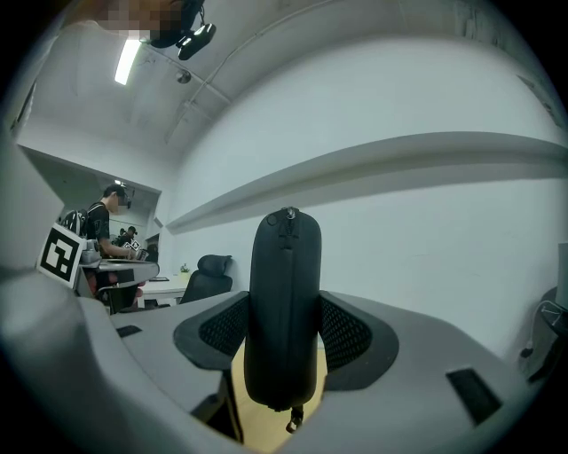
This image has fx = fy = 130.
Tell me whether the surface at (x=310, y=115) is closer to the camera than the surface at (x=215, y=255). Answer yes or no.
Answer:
Yes
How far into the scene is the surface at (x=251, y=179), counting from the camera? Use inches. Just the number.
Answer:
29.1
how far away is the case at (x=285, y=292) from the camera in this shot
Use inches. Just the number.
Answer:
3.7
